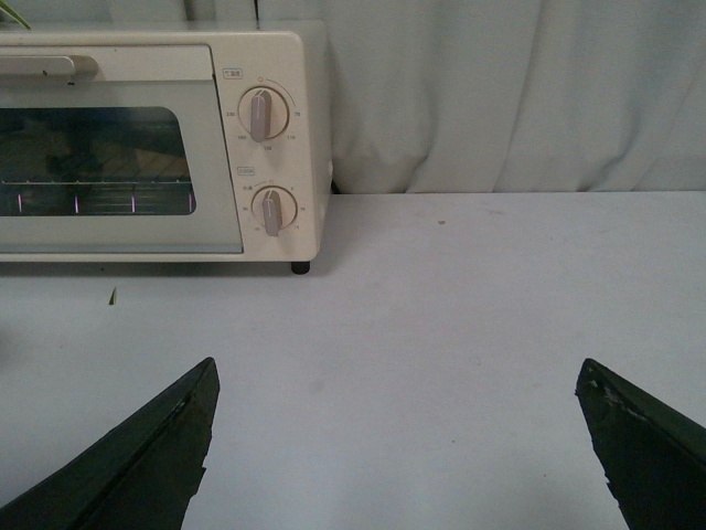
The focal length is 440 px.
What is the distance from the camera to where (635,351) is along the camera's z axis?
327 millimetres

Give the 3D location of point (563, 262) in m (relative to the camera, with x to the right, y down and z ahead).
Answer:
(0.210, -0.008, 0.438)

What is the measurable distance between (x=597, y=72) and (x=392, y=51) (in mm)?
236

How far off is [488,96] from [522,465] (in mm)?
409

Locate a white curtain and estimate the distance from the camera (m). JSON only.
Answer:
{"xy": [507, 89], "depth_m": 0.501}

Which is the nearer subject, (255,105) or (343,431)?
(343,431)

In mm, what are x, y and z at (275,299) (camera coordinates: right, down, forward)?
(-68, 26, 383)

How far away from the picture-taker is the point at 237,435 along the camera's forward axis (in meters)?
0.27

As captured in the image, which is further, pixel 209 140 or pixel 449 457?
pixel 209 140

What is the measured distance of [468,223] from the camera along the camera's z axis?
0.51 m

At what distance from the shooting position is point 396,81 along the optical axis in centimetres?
50.2

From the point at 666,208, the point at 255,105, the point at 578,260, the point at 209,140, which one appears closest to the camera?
the point at 255,105

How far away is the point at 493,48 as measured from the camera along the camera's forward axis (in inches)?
18.81

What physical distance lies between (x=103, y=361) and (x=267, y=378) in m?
0.12

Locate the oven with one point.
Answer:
(156,145)

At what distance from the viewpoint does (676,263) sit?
43.4 centimetres

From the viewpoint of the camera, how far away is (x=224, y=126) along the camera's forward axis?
322 mm

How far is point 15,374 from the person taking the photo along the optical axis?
1.009ft

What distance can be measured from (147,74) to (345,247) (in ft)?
0.78
